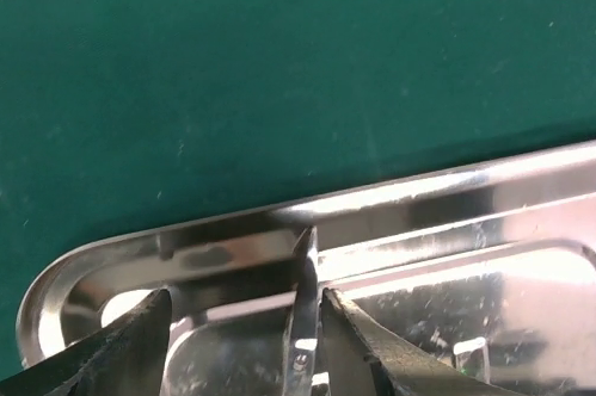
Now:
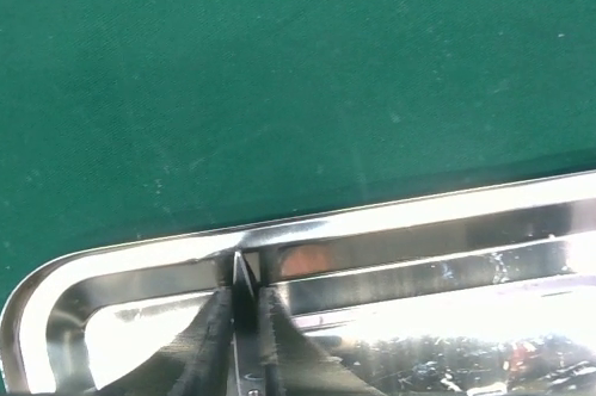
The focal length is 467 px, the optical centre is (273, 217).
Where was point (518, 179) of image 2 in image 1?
[510, 154]
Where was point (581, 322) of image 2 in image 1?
[550, 278]
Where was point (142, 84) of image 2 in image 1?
[169, 45]
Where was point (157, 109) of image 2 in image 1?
[182, 71]
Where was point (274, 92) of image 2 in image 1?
[295, 61]
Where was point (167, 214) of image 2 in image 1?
[188, 173]
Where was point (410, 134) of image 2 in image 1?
[417, 106]
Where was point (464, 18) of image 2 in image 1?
[470, 2]
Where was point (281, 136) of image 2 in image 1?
[300, 103]
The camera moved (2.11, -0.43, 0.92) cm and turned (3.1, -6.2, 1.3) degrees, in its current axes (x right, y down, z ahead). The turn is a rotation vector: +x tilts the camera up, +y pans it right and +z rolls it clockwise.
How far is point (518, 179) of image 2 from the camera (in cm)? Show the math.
In image 1: (510, 154)
Lens distortion: small
Without the rotation = (510, 154) rotated by (-3.1, 6.2, -1.3) degrees = (574, 170)
Disparity in x = 574 - 518 = 56 px
Pixels from centre = 574 - 273 = 301 px
Depth = (focal length * move right - pixels from centre * move ahead) / disparity = (467 * 2.11 - 301 * 0.92) / 56 = (985.37 - 276.92) / 56 = 708.45 / 56 = 12.7 cm
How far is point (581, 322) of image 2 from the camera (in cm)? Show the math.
In image 1: (550, 278)
Lens distortion: small
Without the rotation = (550, 278) rotated by (-3.1, 6.2, -1.3) degrees = (628, 302)
Disparity in x = 628 - 581 = 47 px
Pixels from centre = 628 - 273 = 355 px
Depth = (focal length * move right - pixels from centre * move ahead) / disparity = (467 * 2.11 - 355 * 0.92) / 47 = (985.37 - 326.6) / 47 = 658.77 / 47 = 14.0 cm
